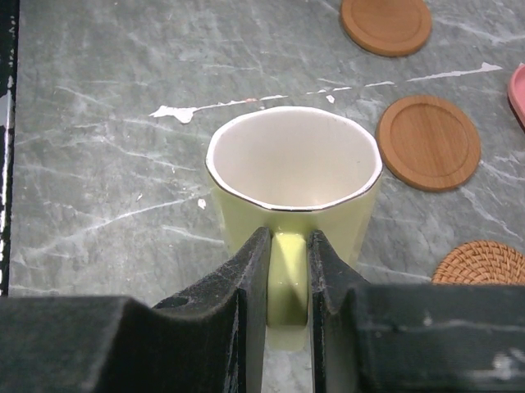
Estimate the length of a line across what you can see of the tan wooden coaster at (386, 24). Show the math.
Real size ≈ 8.6 cm
Edges: (344, 28), (431, 28)
Size in the image = 431 − 344 = 87 px
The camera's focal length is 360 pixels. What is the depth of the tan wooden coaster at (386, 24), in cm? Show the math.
Depth = focal length × real size / size in the image = 360 × 8.6 / 87 = 35.6 cm
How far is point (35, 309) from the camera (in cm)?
3.3
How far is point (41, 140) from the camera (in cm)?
27.4
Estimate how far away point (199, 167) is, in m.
0.280
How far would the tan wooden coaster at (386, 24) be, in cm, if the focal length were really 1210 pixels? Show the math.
Depth = focal length × real size / size in the image = 1210 × 8.6 / 87 = 119.6 cm
